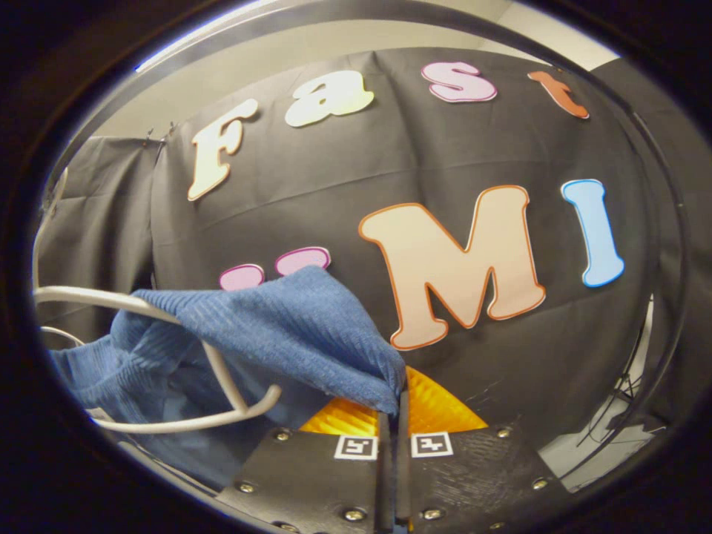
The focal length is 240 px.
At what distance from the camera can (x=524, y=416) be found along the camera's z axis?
383mm

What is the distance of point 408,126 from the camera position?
1.452ft

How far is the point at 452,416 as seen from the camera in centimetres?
7.6

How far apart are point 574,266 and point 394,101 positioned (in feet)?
2.05

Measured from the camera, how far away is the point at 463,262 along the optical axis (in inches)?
16.35

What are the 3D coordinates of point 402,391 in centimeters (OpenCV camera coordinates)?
(2.2, 7.3, 10.6)

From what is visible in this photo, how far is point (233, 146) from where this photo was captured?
1.711 feet

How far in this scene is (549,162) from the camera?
1.193 ft

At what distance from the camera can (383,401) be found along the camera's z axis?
0.300ft

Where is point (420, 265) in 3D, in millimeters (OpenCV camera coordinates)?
(119, -3, 430)

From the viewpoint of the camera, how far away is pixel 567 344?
0.36 m

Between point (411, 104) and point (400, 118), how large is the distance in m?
0.07

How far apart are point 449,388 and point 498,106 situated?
80.4 cm

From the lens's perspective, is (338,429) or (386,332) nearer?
(338,429)

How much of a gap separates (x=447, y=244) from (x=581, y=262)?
0.34 m

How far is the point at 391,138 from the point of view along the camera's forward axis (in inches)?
17.66

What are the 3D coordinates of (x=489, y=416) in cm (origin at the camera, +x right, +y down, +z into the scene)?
(31.3, 42.4, 40.4)

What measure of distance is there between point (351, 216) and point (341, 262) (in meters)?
0.11

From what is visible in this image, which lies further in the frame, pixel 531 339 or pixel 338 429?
pixel 531 339

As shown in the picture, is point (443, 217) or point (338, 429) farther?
point (443, 217)

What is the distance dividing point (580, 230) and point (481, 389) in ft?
1.59
